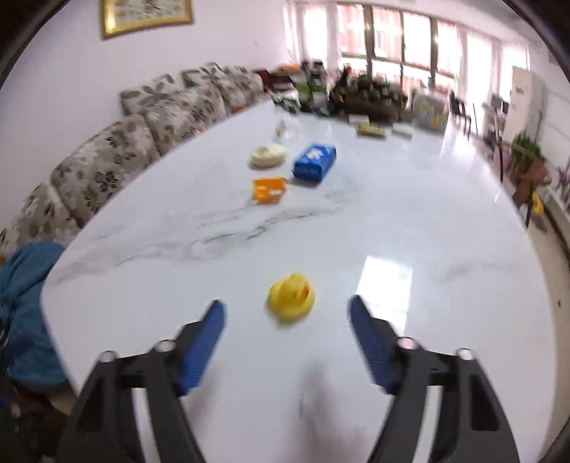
(1) Zoomed in at the top of this image and scrolling down, which of the blue packet near (315, 162) or the yellow rubber duck comes into view first?
Solution: The blue packet
(2) Comparing closeness to the camera, which of these claims is a mistake: the yellow rubber duck is nearer or the orange packet near (270, 190) is nearer?
Solution: The orange packet is nearer
(3) If the camera may only move in a straight line, which of the blue packet near (315, 162) or the yellow rubber duck is the longer trip to bump?
Solution: The blue packet
